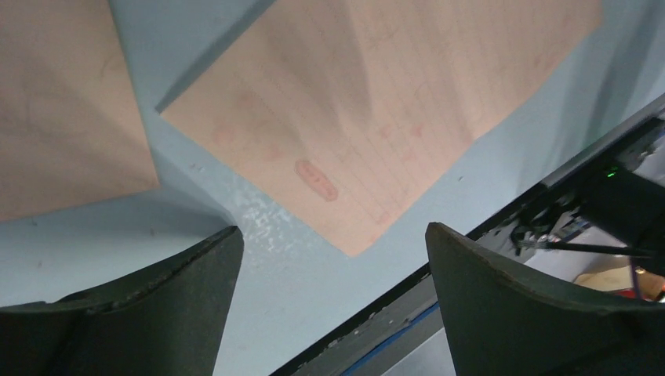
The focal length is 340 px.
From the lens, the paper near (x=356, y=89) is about 14.4cm away.
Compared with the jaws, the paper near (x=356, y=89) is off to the right.
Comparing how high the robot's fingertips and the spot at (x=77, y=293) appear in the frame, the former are higher.
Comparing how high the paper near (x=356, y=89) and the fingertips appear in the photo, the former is higher.
